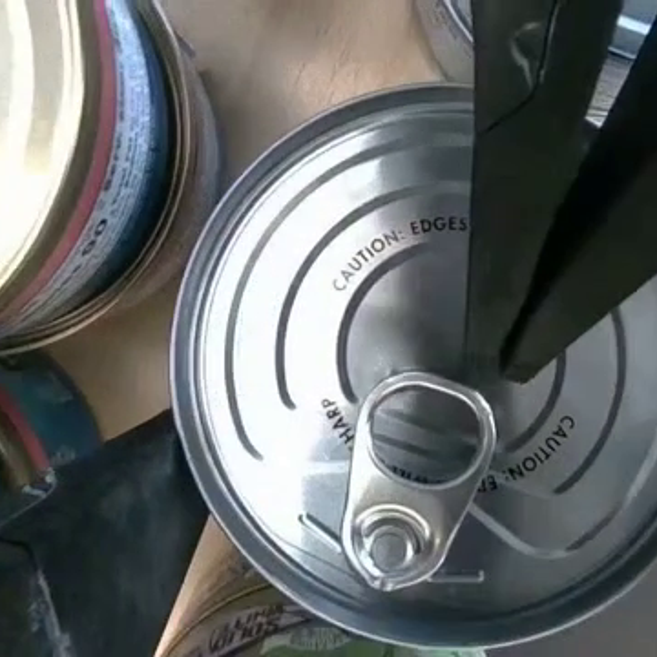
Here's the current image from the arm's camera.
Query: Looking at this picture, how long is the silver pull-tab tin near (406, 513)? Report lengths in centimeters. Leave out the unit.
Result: 3.1
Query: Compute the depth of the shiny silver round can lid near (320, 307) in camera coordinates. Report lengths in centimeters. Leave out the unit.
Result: 9.2
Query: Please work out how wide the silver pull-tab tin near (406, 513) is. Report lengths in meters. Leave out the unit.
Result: 0.018
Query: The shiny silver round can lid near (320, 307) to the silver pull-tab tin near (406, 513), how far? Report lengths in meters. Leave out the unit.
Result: 0.033
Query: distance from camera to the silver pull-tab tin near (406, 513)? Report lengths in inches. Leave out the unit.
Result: 3.3
